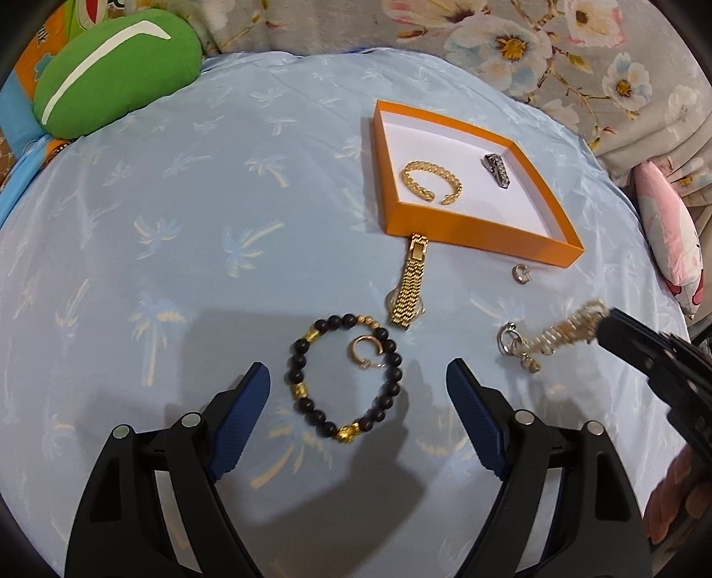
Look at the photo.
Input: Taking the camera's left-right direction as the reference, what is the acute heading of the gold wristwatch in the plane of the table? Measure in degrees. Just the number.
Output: 72
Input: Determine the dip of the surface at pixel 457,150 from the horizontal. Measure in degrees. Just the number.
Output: 2
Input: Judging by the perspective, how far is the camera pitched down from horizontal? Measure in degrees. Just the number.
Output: 58
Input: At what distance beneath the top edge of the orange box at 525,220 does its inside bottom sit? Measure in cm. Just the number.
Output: 3.0
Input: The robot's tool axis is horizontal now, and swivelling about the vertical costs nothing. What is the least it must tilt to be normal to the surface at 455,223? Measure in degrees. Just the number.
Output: 2
